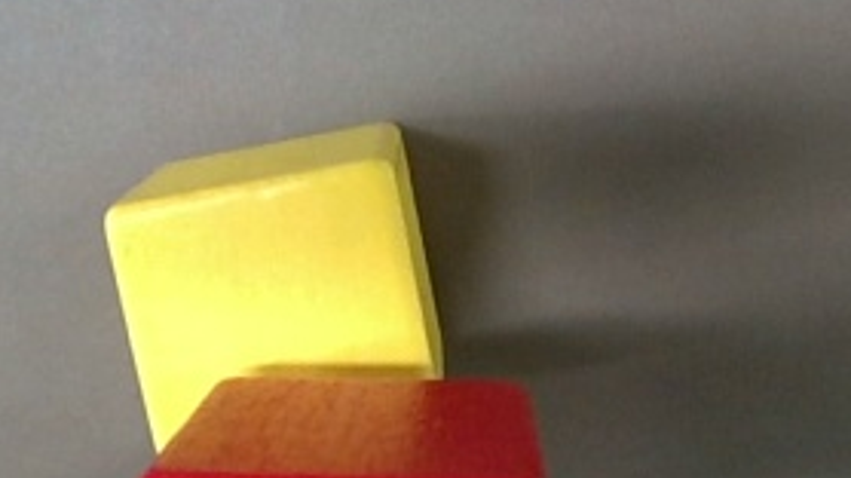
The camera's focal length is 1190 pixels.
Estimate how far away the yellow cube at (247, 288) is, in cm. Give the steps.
Actual size ≈ 5.2 cm
Edge pixels: (122, 317), (424, 248)
Apparent size = sqrt((424 - 122)^2 + (317 - 248)^2) = 310 px
Depth = focal length * actual size / apparent size = 1190 * 5.2 / 310 = 20.0 cm
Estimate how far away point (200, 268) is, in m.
0.197
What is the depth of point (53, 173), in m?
0.237
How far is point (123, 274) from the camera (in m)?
0.198
